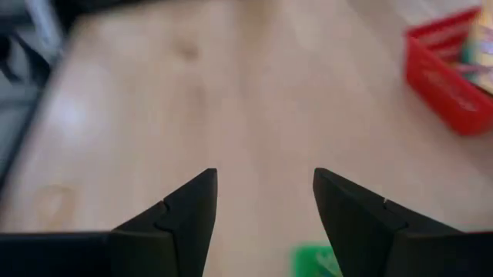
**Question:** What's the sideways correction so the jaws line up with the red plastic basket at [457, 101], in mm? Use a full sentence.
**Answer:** Measured sideways from the fingers, the position of the red plastic basket at [457, 101] is 176 mm right.

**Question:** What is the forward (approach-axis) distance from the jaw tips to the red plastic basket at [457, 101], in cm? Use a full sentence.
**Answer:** Along the gripper's pointing direction, the red plastic basket at [457, 101] lies ahead of the fingertips by 12 cm.

